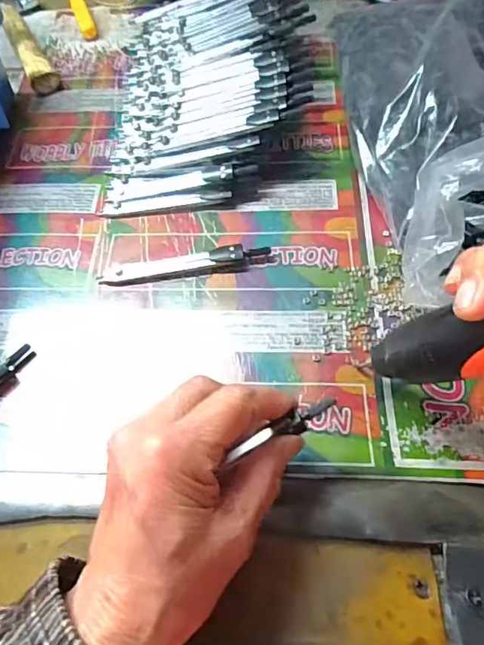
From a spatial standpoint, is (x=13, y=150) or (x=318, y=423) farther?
(x=13, y=150)

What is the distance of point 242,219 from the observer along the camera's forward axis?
0.358m

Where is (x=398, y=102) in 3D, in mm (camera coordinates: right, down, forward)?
(103, -144, 328)

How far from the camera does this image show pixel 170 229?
357 millimetres

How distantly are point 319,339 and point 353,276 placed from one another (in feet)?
0.172

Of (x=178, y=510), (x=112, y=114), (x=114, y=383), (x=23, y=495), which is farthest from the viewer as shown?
(x=112, y=114)

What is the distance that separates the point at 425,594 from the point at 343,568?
0.039 meters

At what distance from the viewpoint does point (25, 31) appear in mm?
468

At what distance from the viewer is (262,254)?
0.338 metres

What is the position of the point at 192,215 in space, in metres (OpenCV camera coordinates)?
(-0.036, -0.078, 0.362)

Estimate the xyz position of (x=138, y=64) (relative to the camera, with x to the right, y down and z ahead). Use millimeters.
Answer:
(-93, -232, 445)

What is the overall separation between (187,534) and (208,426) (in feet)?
0.132

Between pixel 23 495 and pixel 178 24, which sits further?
pixel 178 24

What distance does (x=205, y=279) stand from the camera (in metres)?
0.334

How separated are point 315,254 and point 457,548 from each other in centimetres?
19.1

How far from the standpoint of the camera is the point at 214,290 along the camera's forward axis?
1.075 feet

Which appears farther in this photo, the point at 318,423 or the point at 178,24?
the point at 178,24

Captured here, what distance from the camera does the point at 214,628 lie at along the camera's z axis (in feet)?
0.742

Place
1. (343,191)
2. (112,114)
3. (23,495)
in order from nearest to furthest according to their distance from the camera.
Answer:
(23,495)
(343,191)
(112,114)

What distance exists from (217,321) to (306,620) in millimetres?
170

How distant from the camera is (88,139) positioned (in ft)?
1.328

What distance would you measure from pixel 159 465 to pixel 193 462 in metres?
0.013

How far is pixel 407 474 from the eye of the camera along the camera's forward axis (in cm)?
26.2
